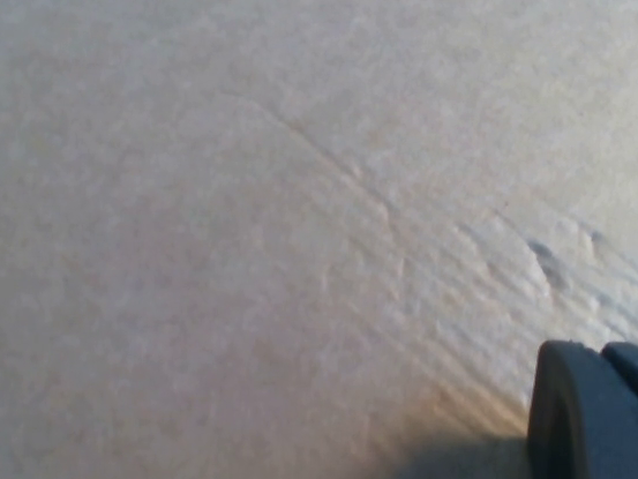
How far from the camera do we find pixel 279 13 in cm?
16.1

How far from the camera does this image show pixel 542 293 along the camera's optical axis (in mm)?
138

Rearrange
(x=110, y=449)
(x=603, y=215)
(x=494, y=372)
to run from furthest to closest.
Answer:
(x=603, y=215) > (x=494, y=372) > (x=110, y=449)

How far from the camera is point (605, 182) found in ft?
0.51

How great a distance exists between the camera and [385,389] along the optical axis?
0.390ft

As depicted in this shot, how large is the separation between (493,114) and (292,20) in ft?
0.17

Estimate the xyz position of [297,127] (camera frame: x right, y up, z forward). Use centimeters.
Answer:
(-0.5, 2.3, 14.4)

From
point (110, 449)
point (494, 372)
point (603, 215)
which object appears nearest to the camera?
point (110, 449)

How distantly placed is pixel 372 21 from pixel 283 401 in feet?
0.31

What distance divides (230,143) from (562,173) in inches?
2.89

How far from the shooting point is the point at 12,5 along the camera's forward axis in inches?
5.75

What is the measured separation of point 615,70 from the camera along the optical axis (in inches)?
6.93

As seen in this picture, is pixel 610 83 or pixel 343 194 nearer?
pixel 343 194

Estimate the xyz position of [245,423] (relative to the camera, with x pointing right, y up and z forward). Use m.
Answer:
(-0.012, -0.029, 0.111)

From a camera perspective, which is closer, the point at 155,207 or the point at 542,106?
the point at 155,207

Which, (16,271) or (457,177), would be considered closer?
(16,271)

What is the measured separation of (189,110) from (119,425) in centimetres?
6.4

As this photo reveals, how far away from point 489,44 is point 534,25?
1.6cm

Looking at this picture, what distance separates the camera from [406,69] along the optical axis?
16.1 cm

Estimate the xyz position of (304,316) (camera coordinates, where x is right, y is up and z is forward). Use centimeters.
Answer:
(-0.3, -1.4, 12.2)

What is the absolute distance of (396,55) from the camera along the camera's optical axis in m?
0.16

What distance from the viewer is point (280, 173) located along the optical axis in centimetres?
13.7
